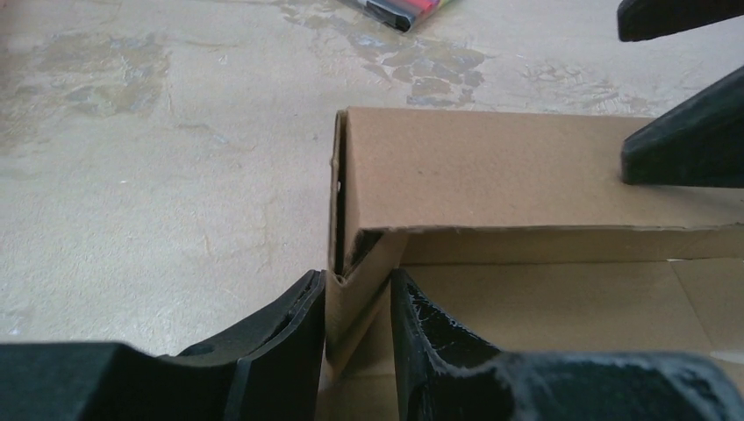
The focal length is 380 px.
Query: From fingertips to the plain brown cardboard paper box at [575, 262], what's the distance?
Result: 123 millimeters.
